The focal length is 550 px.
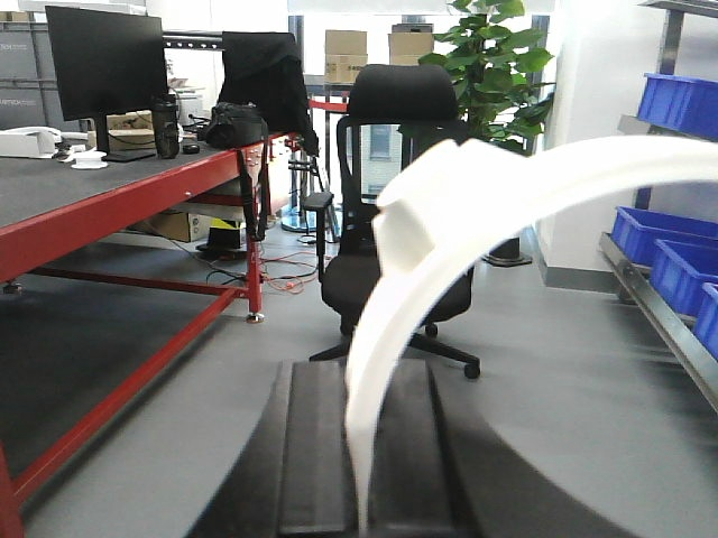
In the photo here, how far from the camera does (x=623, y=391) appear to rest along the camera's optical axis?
6.473ft

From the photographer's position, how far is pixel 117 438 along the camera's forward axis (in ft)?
5.606

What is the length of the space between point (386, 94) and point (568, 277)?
1391 millimetres

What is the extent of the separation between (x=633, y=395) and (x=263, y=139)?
1712 mm

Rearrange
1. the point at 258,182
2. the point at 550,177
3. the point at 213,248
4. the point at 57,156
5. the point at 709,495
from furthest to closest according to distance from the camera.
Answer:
the point at 213,248 > the point at 258,182 > the point at 57,156 > the point at 709,495 > the point at 550,177

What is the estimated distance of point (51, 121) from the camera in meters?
2.275

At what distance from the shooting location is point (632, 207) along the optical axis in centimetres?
252.6

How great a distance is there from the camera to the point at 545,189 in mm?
80

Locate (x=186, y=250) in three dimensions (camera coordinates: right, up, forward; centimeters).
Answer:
(-97.8, 0.0, 324.3)

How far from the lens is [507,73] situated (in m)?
2.860

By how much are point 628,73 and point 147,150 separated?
2.012 m

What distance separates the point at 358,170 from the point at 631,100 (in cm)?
127.9

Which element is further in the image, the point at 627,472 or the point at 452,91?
the point at 452,91

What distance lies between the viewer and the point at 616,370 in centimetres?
210.7

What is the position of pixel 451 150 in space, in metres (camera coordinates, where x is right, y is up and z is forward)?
(0.017, 0.018, 0.098)

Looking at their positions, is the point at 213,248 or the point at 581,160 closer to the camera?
the point at 581,160

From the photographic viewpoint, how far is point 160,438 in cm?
171.0

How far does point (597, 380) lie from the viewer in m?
2.040

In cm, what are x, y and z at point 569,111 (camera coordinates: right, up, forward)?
(97.4, 63.5, 255.6)

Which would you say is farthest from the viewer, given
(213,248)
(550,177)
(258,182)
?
(213,248)

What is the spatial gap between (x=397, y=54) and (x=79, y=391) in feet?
7.566

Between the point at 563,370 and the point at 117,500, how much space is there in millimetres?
1551

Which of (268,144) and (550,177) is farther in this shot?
(268,144)
